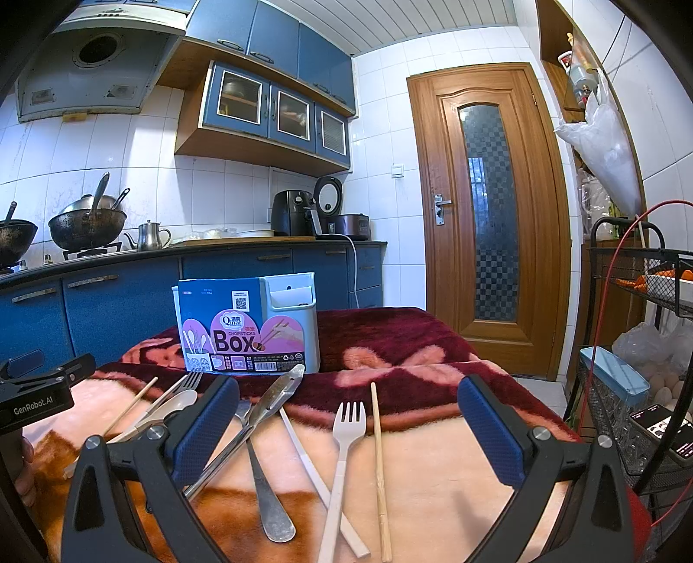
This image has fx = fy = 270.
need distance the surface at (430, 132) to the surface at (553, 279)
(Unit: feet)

Roughly 4 feet.

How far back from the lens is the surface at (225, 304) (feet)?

Roughly 1 foot.

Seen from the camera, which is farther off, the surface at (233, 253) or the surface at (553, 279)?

The surface at (553, 279).

